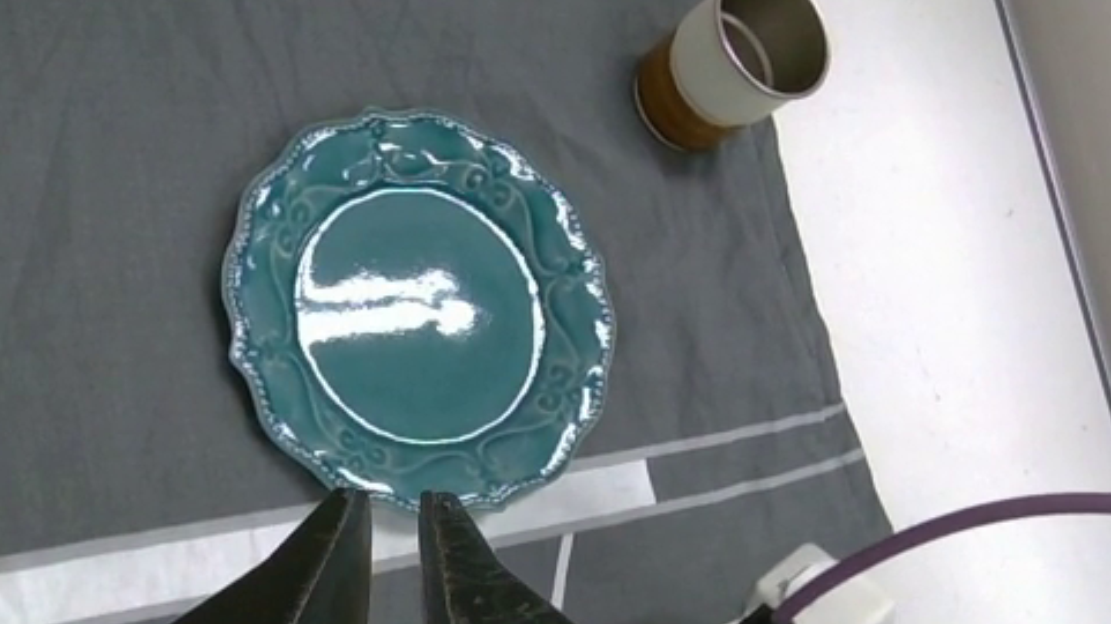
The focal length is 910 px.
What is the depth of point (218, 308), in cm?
41.5
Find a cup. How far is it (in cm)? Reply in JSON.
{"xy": [749, 54], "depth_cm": 51.2}
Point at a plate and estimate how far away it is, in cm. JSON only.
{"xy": [414, 292], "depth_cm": 45.4}
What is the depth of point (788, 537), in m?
0.53
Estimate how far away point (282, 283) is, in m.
0.42
